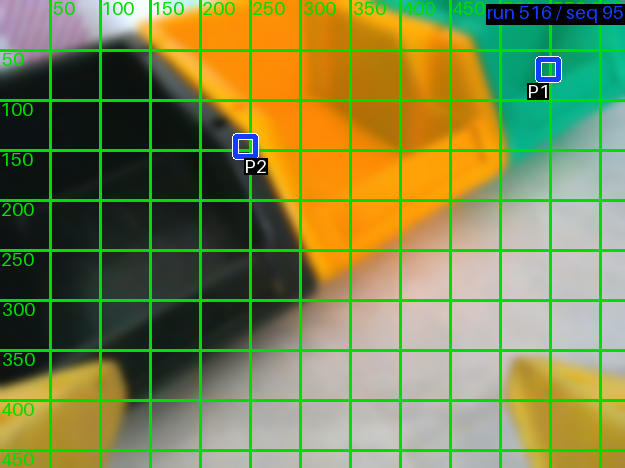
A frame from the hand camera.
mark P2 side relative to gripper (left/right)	left
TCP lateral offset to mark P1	right 169mm
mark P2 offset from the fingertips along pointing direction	74mm
